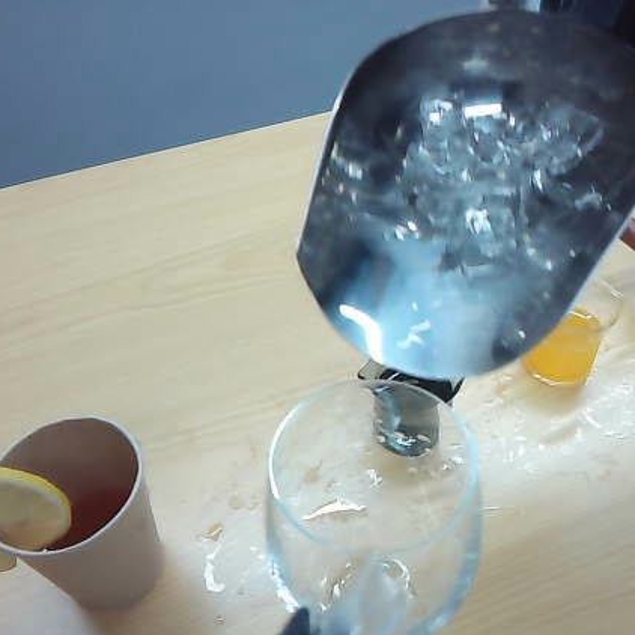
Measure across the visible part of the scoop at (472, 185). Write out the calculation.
Physical size: about 11.4 cm
Opposite edges: (336, 104), (598, 261)
Size in the image = sqrt((598 - 336)^2 + (261 - 104)^2) = 305 px
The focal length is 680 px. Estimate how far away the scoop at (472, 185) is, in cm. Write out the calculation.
Distance = focal length * physical size / size in the image = 680 * 11.4 / 305 = 25.4 cm
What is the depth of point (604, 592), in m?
0.389
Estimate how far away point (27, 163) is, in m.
1.497
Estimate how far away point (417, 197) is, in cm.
25.0
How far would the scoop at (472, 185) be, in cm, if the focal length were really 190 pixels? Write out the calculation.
Distance = focal length * physical size / size in the image = 190 * 11.4 / 305 = 7.1 cm
